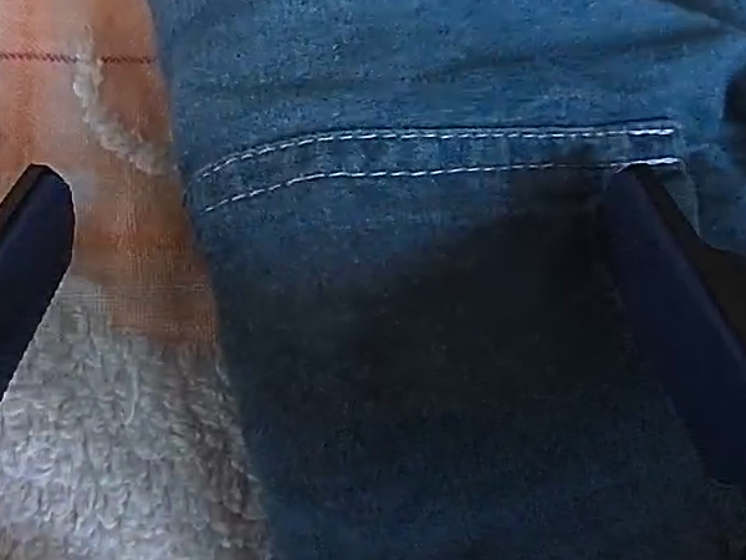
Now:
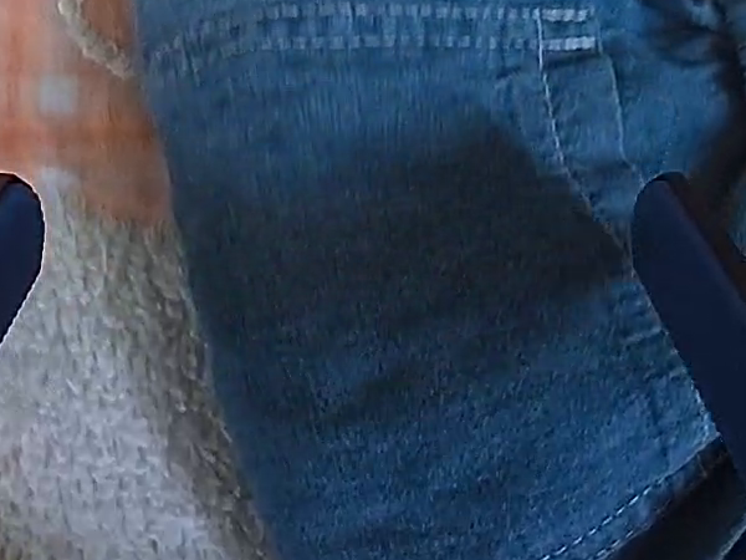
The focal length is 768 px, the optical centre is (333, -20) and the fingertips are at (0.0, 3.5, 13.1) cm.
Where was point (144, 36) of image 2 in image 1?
[185, 143]
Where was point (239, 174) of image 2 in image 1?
[311, 330]
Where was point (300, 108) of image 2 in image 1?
[381, 254]
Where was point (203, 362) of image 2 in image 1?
[248, 496]
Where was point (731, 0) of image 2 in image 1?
out of view
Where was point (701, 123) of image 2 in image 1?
out of view
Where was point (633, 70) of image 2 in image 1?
[714, 190]
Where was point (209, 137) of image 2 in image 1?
[273, 282]
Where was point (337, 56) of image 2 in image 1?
[420, 192]
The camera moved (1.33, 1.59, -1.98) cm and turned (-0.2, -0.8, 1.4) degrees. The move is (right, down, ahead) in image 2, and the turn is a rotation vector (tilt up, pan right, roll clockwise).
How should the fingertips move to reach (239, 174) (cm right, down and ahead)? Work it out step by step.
Match in image 1: (311, 330)
Lens distortion: too large to triangulate
Estimated depth ≈ 11.6 cm
Right of the camera = (x - centre x) × depth / focal length = (239 - 333) × 11.6 / 768 = -1.4 cm
Down from the camera = (y - centre y) × depth / focal length = (174 - (-20)) × 11.6 / 768 = 2.9 cm
From the fingertips = (right, down, depth) - fingertips = (-1.4, 2.9, 11.6) - (0.0, 3.5, 13.1) = (-1.4, -0.6, -1.5) cm
Between the fingers? yes
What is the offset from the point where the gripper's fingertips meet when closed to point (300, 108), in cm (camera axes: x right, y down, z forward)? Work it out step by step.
Match in image 1: (381, 254)
Lens distortion: small
Without the rotation = (381, 254) rotated by (0.2, 0.8, -1.4) degrees = (398, 250)
Disparity in y = 250 - 108 = 142 px
Pixels from centre = 250 - (-20) = 270 px
Depth = (focal length × move down - pixels from centre × move ahead) / disparity = (768 × 1.59 - 270 × (-1.98)) / 142 = (1221.12 - (-534.6)) / 142 = 1755.72 / 142 = 12.4 cm
Right of the camera = (x - centre x) × depth / focal length = (300 - 333) × 12.4 / 768 = -0.5 cm
Down from the camera = (y - centre y) × depth / focal length = (108 - (-20)) × 12.4 / 768 = 2.1 cm
From the fingertips = (right, down, depth) - fingertips = (-0.5, 2.1, 12.4) - (0.0, 3.5, 13.1) = (-0.5, -1.4, -0.7) cm
Between the fingers? maybe
